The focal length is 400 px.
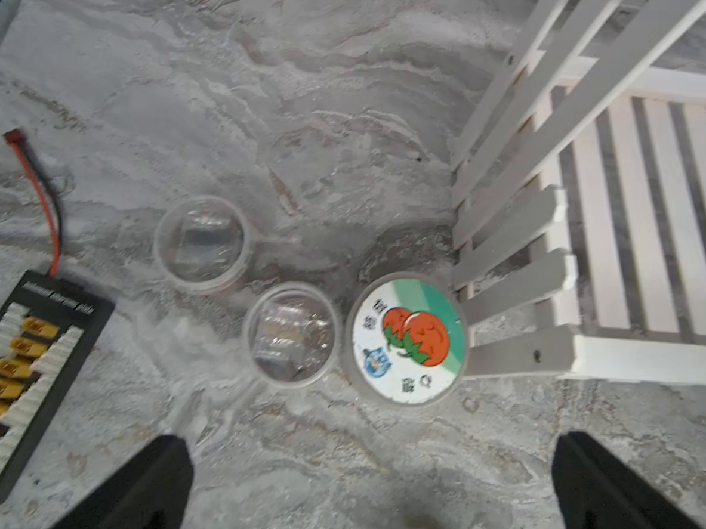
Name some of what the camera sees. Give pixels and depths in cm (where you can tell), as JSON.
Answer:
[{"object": "seed jar", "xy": [406, 342], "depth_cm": 26.5}, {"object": "small lidless cup", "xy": [292, 333]}]

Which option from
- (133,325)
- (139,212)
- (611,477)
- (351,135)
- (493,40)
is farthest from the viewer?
(493,40)

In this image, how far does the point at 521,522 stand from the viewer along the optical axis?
12.77 inches

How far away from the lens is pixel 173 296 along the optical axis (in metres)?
0.347

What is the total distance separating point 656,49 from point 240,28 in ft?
1.320

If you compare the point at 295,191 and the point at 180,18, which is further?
the point at 180,18

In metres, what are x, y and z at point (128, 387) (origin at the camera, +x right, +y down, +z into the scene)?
(-0.172, 0.087, 0.327)

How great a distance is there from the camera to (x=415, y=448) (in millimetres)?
332

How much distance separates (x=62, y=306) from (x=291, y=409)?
7.50 inches

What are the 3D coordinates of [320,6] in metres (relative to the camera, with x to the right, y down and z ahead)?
(-0.037, -0.277, 0.441)

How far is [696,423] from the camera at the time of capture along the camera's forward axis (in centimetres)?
35.1

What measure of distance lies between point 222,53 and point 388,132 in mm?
191

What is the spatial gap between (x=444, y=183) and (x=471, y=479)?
24.6 cm

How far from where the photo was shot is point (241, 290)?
353mm

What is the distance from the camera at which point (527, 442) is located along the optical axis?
33.9 centimetres

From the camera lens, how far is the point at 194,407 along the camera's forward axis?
1.072 feet

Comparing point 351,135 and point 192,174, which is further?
point 351,135

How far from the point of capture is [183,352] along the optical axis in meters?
0.336
